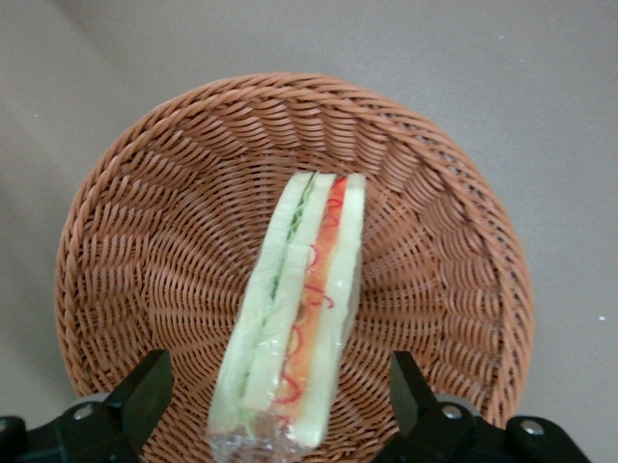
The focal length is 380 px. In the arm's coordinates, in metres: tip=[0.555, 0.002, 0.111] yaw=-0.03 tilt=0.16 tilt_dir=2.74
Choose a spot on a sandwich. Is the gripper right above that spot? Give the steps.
Sandwich: at (298, 318)
Spot straight below the gripper: (283, 356)
Error right in the image ≈ 0.005 m
Error up in the image ≈ 0.013 m
Image right, in the arm's axes = (cos(yaw), sin(yaw)) = (cos(-0.03), sin(-0.03)) = (1.000, -0.030)
Image up, in the arm's axes = (-sin(yaw), cos(yaw)) = (0.030, 1.000)
Move = error right * image right + error up * image up = 0.005 * (1.000, -0.030) + 0.013 * (0.030, 1.000) = (0.005, 0.013) m
Goal = tip + move = (0.555, 0.002) + (0.005, 0.013) = (0.560, 0.015) m
Distance to move = sqrt(0.005^2 + 0.013^2) = 0.014 m
Lined up (within 0.02 m)? 0.014 < 0.02, so yes
